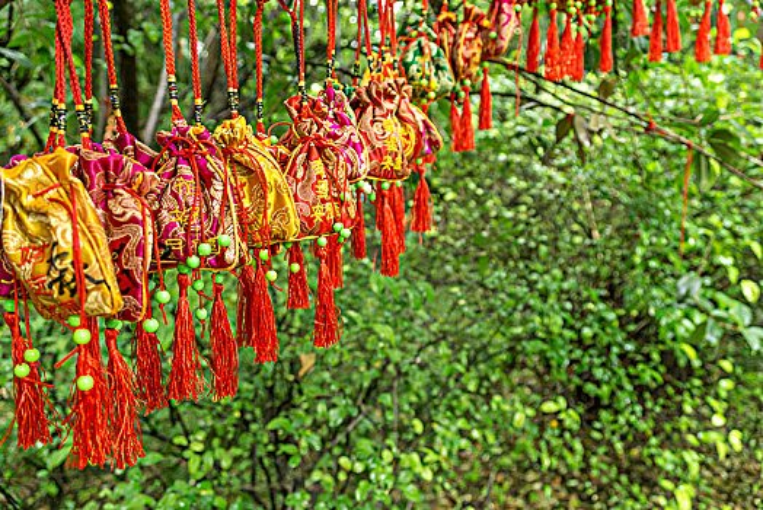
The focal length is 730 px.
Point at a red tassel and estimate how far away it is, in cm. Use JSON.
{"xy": [91, 408], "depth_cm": 46.6}
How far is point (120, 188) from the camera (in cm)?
47.8
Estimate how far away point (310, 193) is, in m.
0.621
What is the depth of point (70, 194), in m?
0.445
